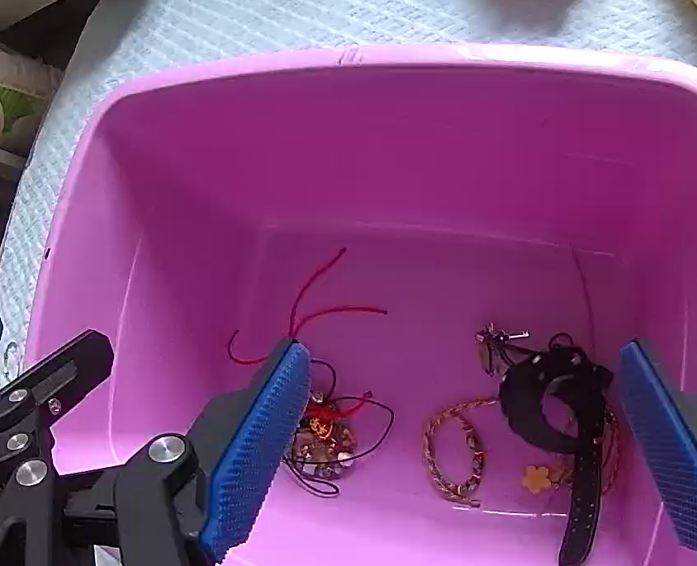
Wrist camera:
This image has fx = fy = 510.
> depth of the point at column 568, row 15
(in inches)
14.3 inches
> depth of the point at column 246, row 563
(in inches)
9.2 inches
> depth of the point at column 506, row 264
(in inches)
13.6 inches
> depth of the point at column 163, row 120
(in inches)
11.3 inches
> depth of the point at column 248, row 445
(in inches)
3.7 inches
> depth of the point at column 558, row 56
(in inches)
6.7 inches
